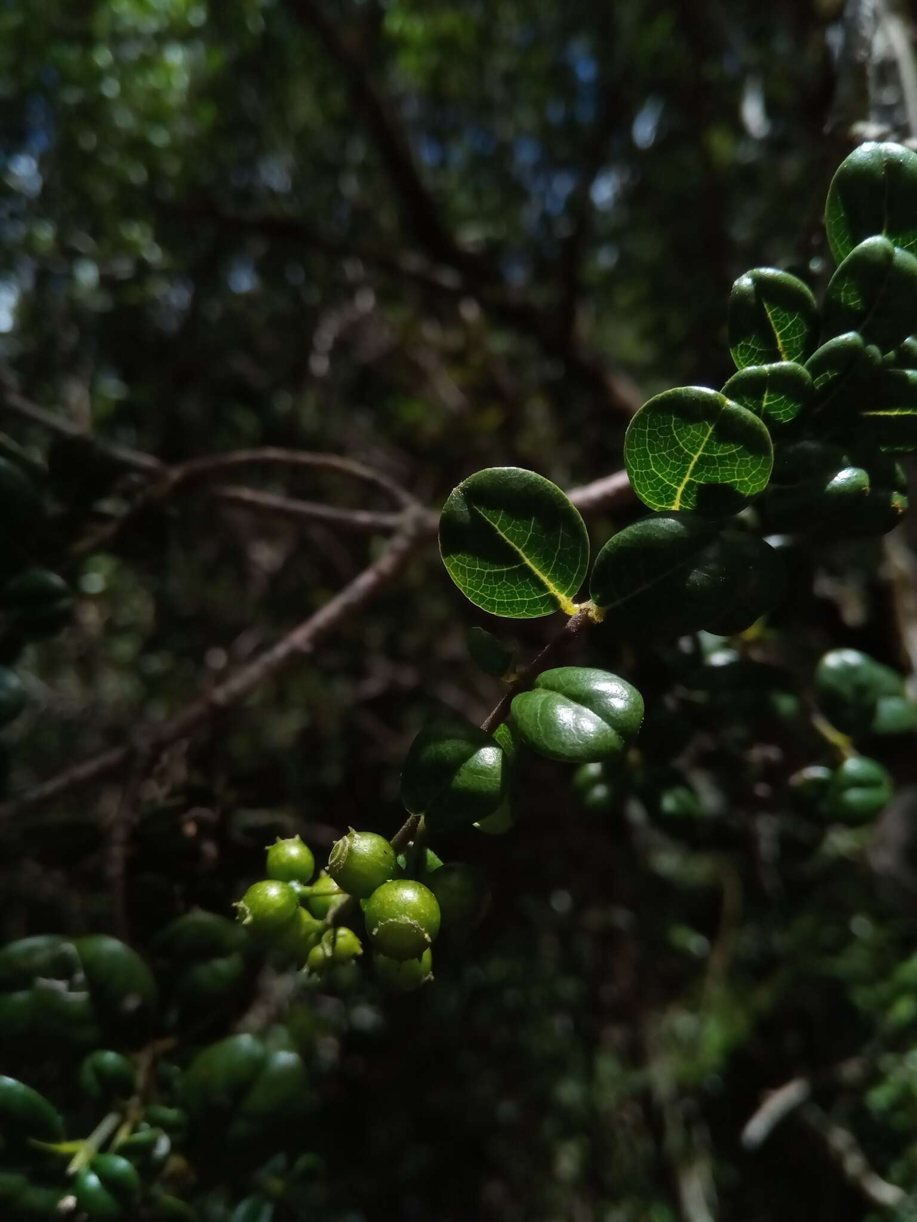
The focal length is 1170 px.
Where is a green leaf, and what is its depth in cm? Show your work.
Pixel: (685, 577)
Edges: (592, 577), (782, 577)
Size in the image = 782 − 592 = 190 px
Real size ≈ 2.1 cm
Depth = focal length × real size / size in the image = 1170 × 2.1 / 190 = 12.9 cm
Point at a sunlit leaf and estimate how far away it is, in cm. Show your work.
Pixel: (514, 543)
Edges: (461, 483), (574, 610)
Size in the image = √((574 − 461)² + (610 − 483)²) = 170 px
Real size ≈ 1.9 cm
Depth = focal length × real size / size in the image = 1170 × 1.9 / 170 = 13.1 cm
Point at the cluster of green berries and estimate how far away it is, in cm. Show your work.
Pixel: (375, 892)
Edges: (239, 902), (486, 909)
Size in the image = √((486 − 239)² + (909 − 902)²) = 247 px
Real size ≈ 2.7 cm
Depth = focal length × real size / size in the image = 1170 × 2.7 / 247 = 12.8 cm
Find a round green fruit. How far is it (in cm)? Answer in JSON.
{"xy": [402, 918], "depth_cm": 11.4}
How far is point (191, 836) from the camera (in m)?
0.184
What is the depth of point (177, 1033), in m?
0.167
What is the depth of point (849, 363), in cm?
13.2
